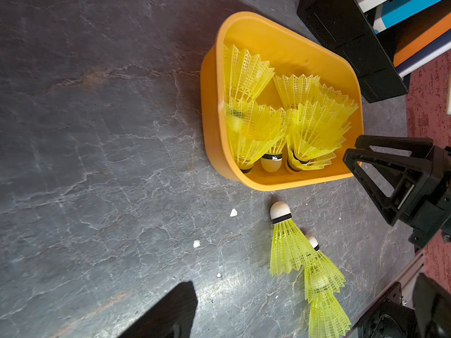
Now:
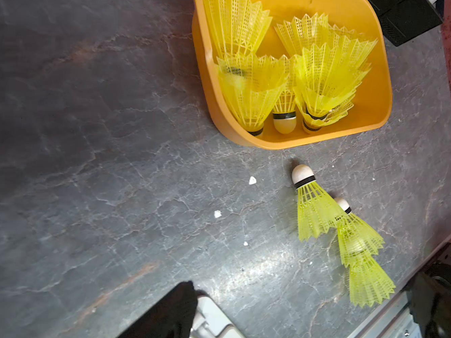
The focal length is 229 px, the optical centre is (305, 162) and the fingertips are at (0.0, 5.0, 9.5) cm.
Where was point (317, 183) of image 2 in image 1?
[292, 221]
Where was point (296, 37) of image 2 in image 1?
[291, 89]
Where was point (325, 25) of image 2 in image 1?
[317, 84]
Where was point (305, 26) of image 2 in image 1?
[301, 83]
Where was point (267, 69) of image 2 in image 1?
[264, 116]
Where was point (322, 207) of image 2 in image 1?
[294, 244]
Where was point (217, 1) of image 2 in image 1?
[230, 54]
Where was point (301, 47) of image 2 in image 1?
[296, 101]
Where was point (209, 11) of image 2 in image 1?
[222, 60]
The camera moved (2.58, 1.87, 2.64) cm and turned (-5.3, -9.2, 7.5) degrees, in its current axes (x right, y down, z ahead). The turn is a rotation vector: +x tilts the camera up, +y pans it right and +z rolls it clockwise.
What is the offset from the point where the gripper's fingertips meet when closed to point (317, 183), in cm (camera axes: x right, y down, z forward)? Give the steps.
Match in image 1: (292, 221)
Lens distortion: small
Corrected for the turn = (292, 221) rotated by (5.3, 9.2, -7.5) degrees = (335, 198)
Disparity in x = 335 - 317 = 18 px
Pixels from centre = 335 - 305 = 30 px
Depth = (focal length * move right - pixels from centre * move ahead) / disparity = (229 * 2.58 - 30 * 2.64) / 18 = (590.82 - 79.2) / 18 = 511.62 / 18 = 28.4 cm
Right of the camera = (x - centre x) * depth / focal length = (317 - 305) * 28.4 / 229 = 1.5 cm
Down from the camera = (y - centre y) * depth / focal length = (183 - 162) * 28.4 / 229 = 2.6 cm
Offset = (right, down, depth) - fingertips = (1.5, 2.6, 28.4) - (0.0, 5.0, 9.5) = (1.5, -2.4, 18.9) cm
Would closing now pinch that exact spot? no
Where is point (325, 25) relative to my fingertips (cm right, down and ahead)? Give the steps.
Match in image 1: (317, 84)
Lens distortion: small, but non-square pixels can throw off triangulation
Estimated depth: about 26.0 cm
Right of the camera: about 2.3 cm
Down from the camera: about -14.5 cm
Offset = (right, down, depth) - fingertips = (2.3, -14.5, 26.0) - (0.0, 5.0, 9.5) = (2.3, -19.5, 16.5) cm
Would closing now pinch that exact spot? no
